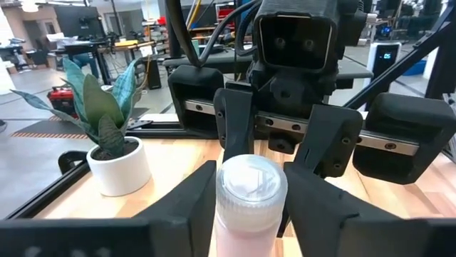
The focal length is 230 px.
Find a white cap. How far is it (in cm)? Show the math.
Location: (252, 184)
Endpoints: (251, 154), (251, 231)
Size in the image = 231 - 154 = 77 px
Real size: about 3.4 cm
Distance from the camera = focal length * real size / size in the image = 230 * 3.4 / 77 = 10.2 cm
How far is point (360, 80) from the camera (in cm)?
83.0
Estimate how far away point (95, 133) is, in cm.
38.1
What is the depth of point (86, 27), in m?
3.542
